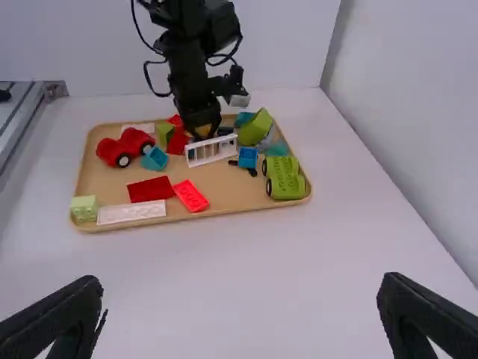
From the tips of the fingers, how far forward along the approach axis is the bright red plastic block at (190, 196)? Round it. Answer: 0.33 m
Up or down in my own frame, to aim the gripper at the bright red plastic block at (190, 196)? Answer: down
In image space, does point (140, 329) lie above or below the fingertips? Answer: below
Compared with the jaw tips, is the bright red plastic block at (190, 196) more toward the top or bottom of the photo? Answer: top
